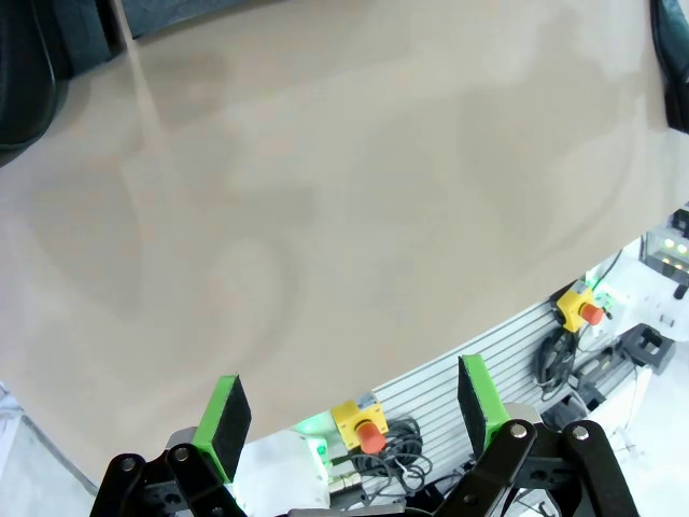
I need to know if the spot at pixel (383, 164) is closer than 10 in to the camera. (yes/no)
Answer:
no
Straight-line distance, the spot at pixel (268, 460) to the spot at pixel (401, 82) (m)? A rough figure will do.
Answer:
approx. 0.53 m
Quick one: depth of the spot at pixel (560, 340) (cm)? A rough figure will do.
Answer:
approx. 75 cm
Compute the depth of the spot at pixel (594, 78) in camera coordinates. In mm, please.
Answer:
approx. 389 mm
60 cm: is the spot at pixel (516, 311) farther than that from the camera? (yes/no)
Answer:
no
